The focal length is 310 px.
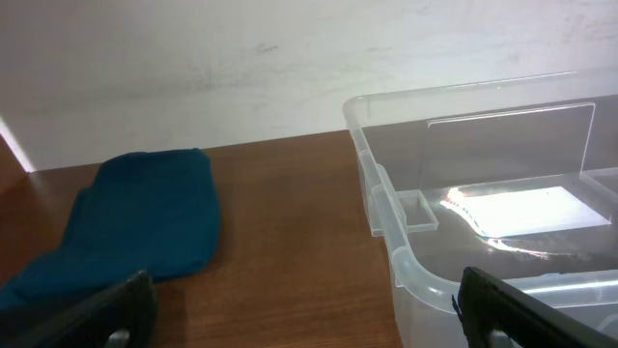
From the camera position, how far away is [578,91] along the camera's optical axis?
1.147ft

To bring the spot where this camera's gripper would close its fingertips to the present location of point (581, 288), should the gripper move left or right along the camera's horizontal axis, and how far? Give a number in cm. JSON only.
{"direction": "right", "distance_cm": 11.2}

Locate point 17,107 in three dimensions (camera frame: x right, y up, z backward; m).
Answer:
(-0.544, 0.125, -0.577)

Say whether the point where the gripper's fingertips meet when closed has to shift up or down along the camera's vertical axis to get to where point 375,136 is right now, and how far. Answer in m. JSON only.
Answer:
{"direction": "up", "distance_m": 0.079}

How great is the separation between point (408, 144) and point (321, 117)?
26.9cm

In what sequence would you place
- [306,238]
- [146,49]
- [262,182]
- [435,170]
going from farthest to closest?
[146,49]
[262,182]
[435,170]
[306,238]

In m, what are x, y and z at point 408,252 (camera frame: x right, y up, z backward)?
(0.046, -0.036, -0.147)

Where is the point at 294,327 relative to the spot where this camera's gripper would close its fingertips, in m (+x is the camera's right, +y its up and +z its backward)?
(-0.013, -0.098, -0.175)

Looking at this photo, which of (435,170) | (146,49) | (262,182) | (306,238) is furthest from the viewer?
(146,49)

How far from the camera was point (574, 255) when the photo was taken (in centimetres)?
29.3

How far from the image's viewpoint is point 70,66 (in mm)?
547

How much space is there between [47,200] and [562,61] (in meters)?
0.96

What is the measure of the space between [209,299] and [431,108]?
12.29 inches

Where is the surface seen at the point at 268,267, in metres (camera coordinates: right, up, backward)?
(-0.044, -0.098, -0.335)

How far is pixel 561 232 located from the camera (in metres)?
0.32

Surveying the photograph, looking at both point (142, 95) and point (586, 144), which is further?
point (142, 95)

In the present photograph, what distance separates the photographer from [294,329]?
0.881 ft

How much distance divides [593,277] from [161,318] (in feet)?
1.05

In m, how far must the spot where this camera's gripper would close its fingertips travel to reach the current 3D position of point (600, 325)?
0.14

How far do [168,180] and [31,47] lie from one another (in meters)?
0.38

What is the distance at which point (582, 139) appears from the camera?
0.38 meters

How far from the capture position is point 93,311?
6.9 cm

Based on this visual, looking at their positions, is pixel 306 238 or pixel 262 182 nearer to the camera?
pixel 306 238

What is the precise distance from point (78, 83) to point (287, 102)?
1.241ft

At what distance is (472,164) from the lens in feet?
1.28

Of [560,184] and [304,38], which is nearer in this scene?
[560,184]

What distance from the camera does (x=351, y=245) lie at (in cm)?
34.9
